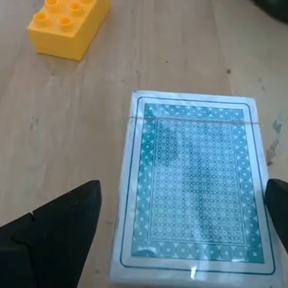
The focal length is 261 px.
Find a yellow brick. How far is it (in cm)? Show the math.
Location: (70, 28)
Opposite edges: (29, 30), (97, 30)
Span in pixels = 97 - 29 = 68 px
Actual span ≈ 4.5 cm
Distance from the camera = focal length × actual span / span in pixels = 261 × 4.5 / 68 = 17.3 cm
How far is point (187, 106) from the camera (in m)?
0.13
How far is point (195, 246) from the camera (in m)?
0.10
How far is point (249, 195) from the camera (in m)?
0.11
